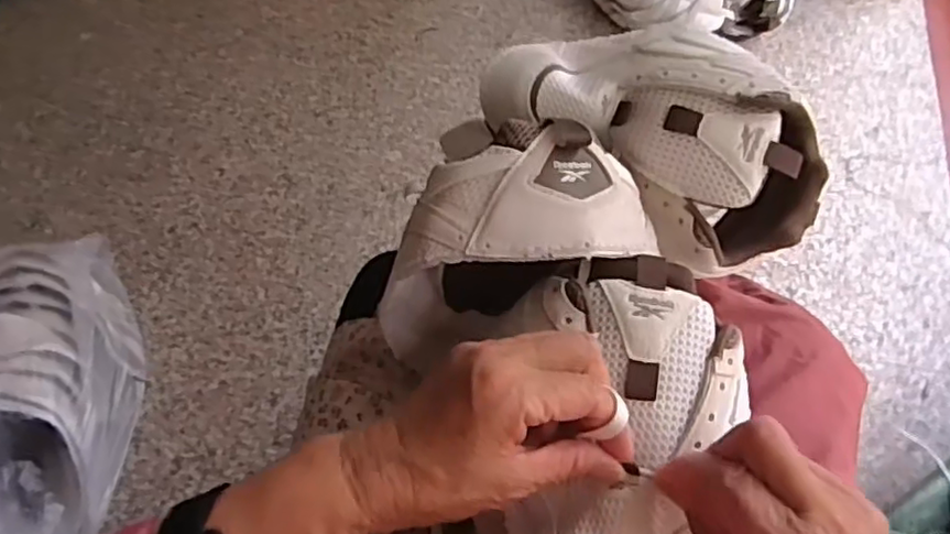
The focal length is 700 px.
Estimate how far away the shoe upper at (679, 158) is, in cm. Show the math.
Endpoints: (501, 50), (790, 247)
Actual span: about 21.9 cm
Span in the image = sqrt((790 - 501)^2 + (247 - 50)^2) = 350 px
Depth = focal length * actual span / span in the image = 700 * 21.9 / 350 = 43.8 cm
